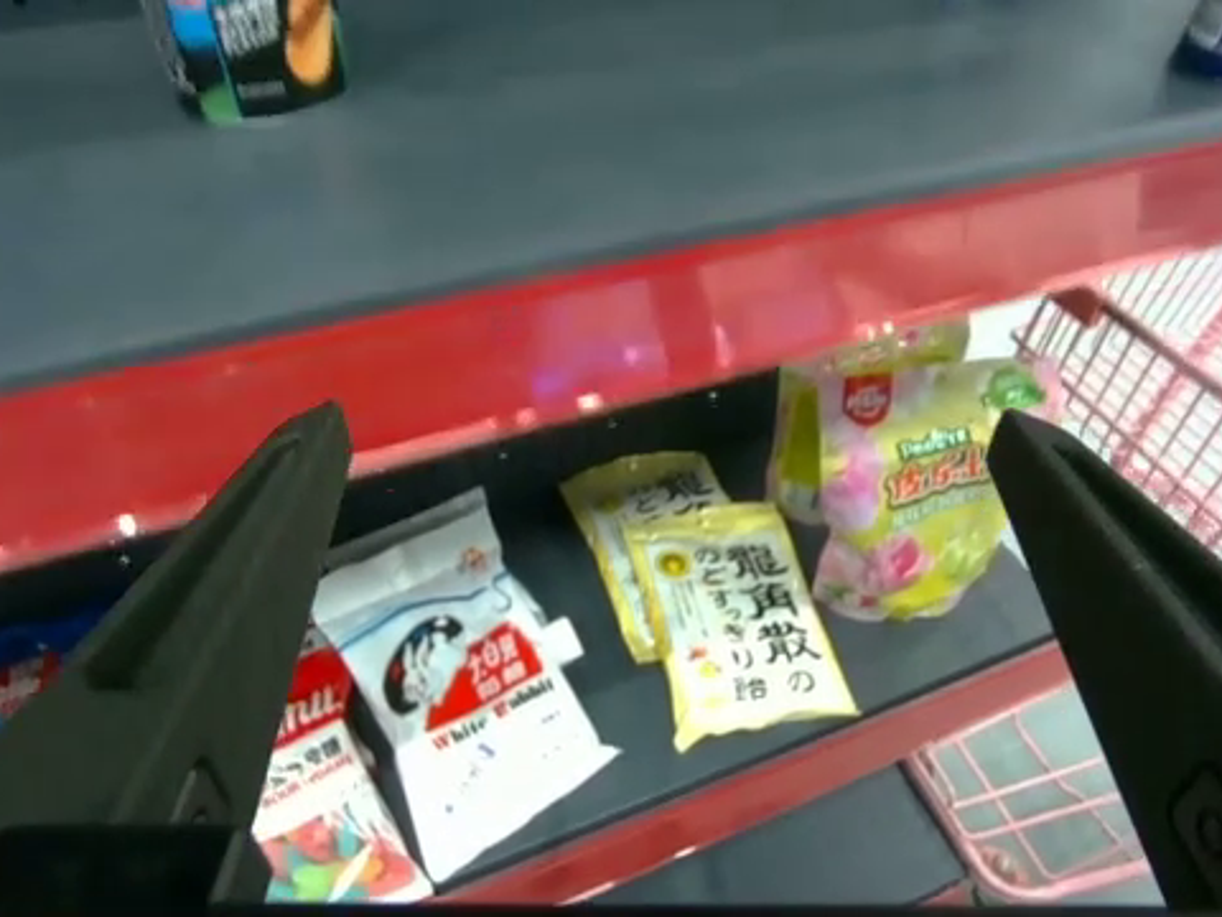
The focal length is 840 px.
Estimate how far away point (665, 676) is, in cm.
60.2
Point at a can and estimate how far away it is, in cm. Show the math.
Location: (253, 59)
Edge pixels: (164, 62), (344, 62)
Apparent size = 344 - 164 = 180 px
Actual size ≈ 6.5 cm
Depth = focal length · actual size / apparent size = 840 · 6.5 / 180 = 30.3 cm
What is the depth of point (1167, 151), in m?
0.29
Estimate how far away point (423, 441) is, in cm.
23.0
